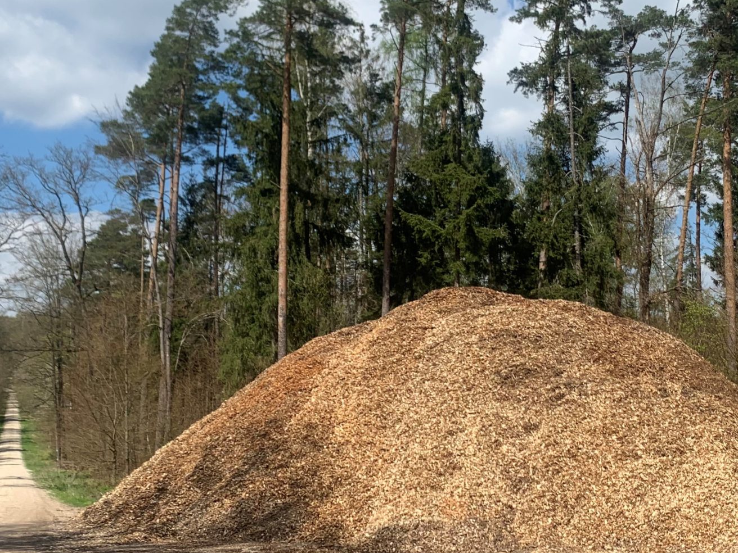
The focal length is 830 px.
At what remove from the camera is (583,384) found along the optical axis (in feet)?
41.4

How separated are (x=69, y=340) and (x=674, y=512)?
27799 mm

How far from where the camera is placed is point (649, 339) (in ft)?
48.3

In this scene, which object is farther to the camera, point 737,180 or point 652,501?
point 737,180

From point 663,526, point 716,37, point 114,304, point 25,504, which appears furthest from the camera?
point 114,304

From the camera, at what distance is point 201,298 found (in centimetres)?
2737

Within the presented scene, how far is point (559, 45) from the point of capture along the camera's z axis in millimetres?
26317

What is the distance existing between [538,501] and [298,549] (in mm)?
3069

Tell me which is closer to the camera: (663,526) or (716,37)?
(663,526)

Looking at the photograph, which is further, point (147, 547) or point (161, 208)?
point (161, 208)

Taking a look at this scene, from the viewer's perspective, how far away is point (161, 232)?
30.6 metres

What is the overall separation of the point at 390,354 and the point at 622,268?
522 inches

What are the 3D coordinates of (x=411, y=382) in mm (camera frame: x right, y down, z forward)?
(709, 1734, 13688)

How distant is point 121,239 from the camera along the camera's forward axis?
3543 cm

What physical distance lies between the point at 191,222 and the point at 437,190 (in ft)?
35.2

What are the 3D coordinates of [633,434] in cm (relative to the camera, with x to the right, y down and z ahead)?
(366, 217, 1142)

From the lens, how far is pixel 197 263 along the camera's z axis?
31.1m

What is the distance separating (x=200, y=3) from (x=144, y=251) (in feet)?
35.3

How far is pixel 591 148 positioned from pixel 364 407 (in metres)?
16.1

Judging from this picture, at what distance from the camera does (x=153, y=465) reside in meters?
14.8

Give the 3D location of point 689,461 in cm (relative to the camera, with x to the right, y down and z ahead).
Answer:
(418, 241, 1075)

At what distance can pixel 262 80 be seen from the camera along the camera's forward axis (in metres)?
22.8

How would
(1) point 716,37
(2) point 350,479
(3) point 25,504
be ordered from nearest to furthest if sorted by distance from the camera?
(2) point 350,479 → (3) point 25,504 → (1) point 716,37
